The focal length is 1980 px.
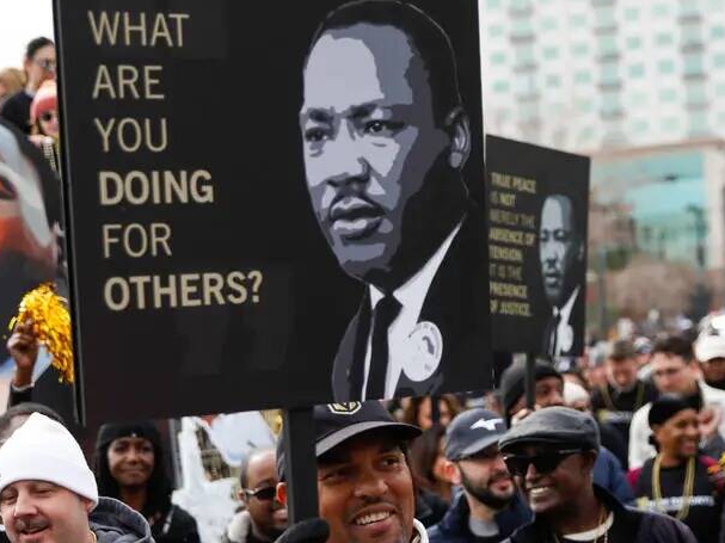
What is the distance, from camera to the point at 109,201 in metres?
3.34

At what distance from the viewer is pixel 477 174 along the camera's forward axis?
12.4 ft

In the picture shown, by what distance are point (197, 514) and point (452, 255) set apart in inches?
265

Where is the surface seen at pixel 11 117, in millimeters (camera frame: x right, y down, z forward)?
(-1865, -817, 10690)

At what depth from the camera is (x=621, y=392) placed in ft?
44.3

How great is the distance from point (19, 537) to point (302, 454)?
1.95 meters

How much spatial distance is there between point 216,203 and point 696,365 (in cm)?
939

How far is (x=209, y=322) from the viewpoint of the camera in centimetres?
341

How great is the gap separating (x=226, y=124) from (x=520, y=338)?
638 cm

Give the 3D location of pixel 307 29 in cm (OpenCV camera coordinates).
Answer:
(-10, -43, 358)

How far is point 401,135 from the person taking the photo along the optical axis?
3.69 m

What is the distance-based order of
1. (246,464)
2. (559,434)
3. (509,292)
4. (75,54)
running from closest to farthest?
(75,54), (559,434), (246,464), (509,292)

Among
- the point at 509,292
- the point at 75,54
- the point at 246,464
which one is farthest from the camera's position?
the point at 509,292

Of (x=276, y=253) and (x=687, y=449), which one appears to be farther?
(x=687, y=449)

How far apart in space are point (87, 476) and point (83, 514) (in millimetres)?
128

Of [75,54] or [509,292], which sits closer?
[75,54]

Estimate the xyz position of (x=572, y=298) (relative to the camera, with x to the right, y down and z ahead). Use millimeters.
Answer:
(1105, 143, 10372)

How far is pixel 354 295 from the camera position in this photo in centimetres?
358

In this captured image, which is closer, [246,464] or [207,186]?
[207,186]

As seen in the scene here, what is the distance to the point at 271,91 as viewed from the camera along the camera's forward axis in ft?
11.6

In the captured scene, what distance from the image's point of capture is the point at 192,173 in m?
3.43

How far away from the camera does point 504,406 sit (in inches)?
403

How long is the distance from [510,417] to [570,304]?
0.75 meters
